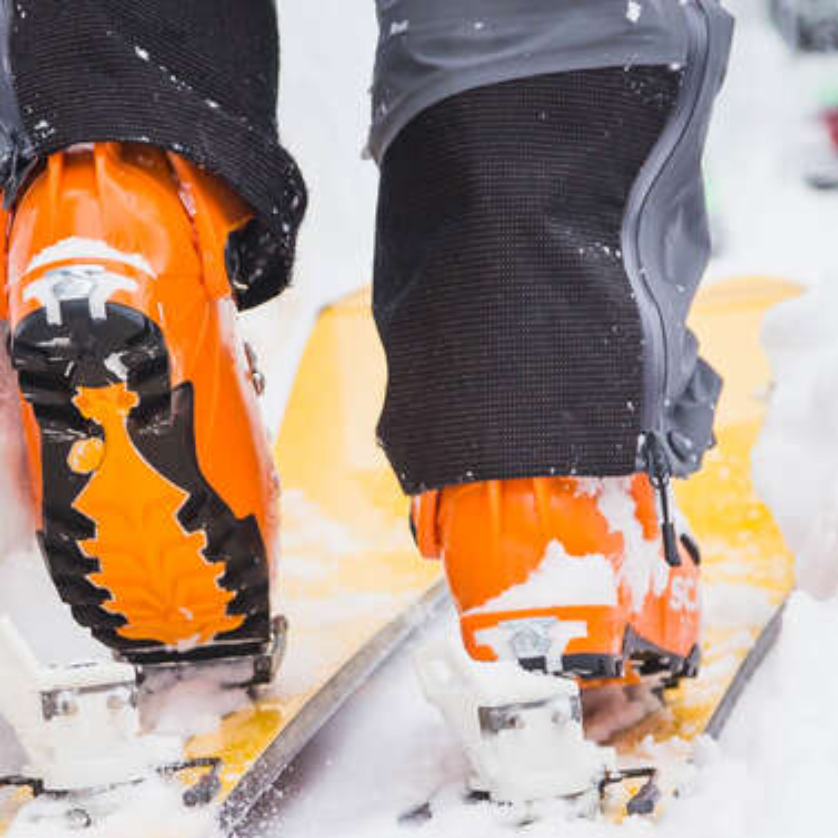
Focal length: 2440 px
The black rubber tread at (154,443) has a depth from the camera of 1184 millimetres.
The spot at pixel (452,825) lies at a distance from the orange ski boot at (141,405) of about 256 millimetres.
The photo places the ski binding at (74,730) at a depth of 1145 millimetres.
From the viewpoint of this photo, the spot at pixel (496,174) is 1130 millimetres away.
